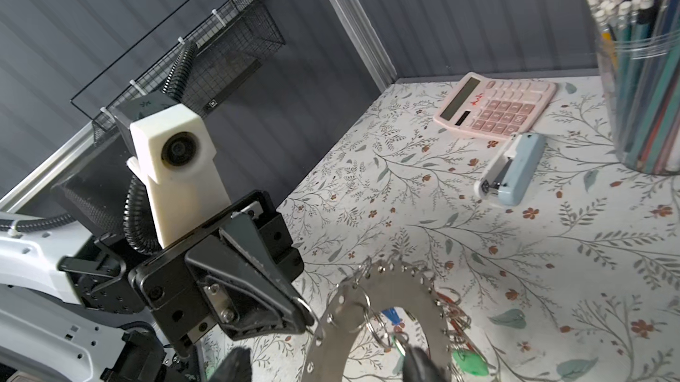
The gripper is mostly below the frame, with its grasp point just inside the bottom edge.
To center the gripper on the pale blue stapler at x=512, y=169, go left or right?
right
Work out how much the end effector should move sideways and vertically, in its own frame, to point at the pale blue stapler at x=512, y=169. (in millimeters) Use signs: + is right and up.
236, -76
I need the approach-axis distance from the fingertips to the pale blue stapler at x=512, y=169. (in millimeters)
296
